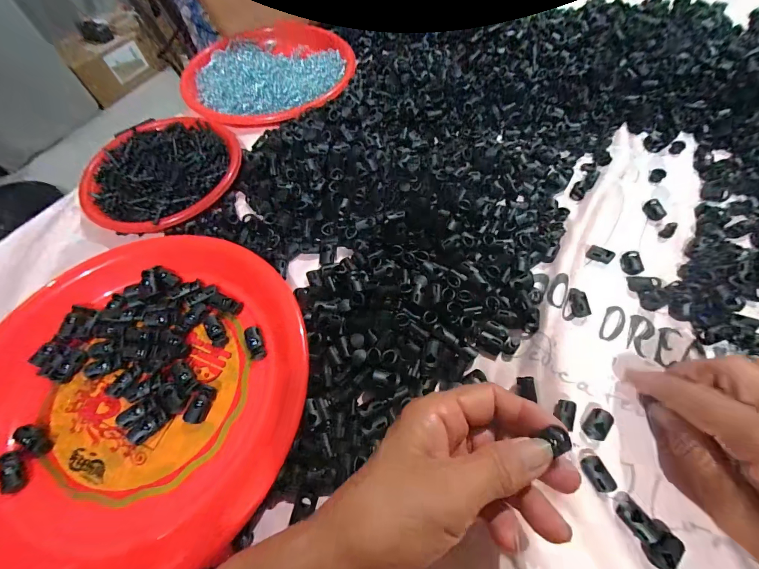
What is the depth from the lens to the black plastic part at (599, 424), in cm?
22.4
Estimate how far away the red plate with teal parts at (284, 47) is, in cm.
44.3
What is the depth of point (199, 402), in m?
0.24
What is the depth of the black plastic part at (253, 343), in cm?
26.3
